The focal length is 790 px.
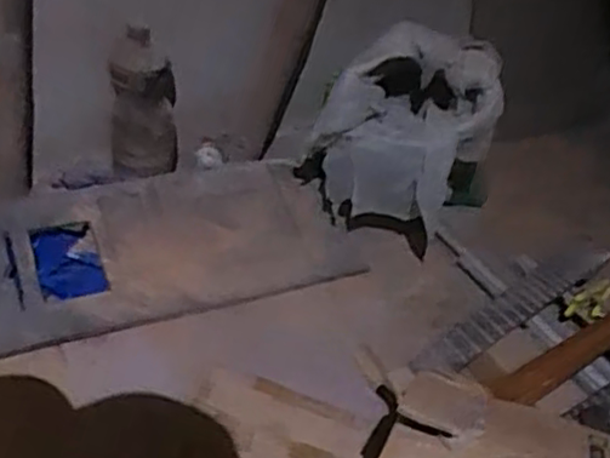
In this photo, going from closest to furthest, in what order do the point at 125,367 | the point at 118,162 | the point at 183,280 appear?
the point at 125,367 < the point at 183,280 < the point at 118,162

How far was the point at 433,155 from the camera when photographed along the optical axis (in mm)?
1230

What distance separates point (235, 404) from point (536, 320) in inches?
19.15

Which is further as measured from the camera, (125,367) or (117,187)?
(117,187)

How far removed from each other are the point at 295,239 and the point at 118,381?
0.385 meters

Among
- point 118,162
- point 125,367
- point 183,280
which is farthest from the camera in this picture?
point 118,162

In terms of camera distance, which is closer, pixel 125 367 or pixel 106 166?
pixel 125 367

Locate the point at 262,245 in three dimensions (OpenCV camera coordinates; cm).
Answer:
(-7.0, 2.7, 132.4)

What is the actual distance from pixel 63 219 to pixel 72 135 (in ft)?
0.637

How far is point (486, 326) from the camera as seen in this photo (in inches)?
44.85

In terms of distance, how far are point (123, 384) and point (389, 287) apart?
17.99 inches

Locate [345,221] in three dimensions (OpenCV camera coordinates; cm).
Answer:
(7.0, -1.4, 138.4)

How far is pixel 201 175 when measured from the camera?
54.43 inches

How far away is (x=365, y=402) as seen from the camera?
1.131 metres

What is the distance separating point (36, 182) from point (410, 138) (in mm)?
640

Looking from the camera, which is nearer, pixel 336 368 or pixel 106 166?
pixel 336 368

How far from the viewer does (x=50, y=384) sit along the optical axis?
1.124 metres

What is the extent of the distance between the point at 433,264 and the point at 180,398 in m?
0.489

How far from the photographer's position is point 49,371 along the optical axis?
1.131m

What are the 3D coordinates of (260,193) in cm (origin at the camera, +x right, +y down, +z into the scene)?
(-7.7, -6.2, 137.9)

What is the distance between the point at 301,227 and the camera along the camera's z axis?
1368mm

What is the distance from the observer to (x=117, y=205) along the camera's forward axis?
1304 millimetres

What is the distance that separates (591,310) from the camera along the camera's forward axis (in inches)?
48.02
